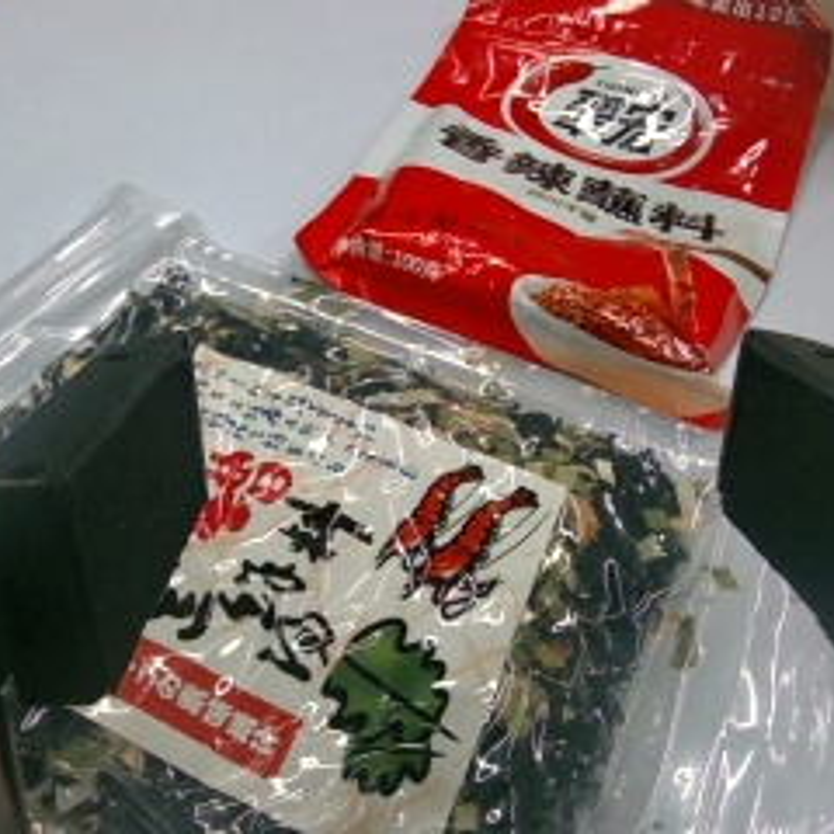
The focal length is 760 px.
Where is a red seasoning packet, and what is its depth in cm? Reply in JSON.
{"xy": [554, 217], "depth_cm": 26.2}
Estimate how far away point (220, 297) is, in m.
0.234
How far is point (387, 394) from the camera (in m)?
0.213
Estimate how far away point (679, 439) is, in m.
0.215
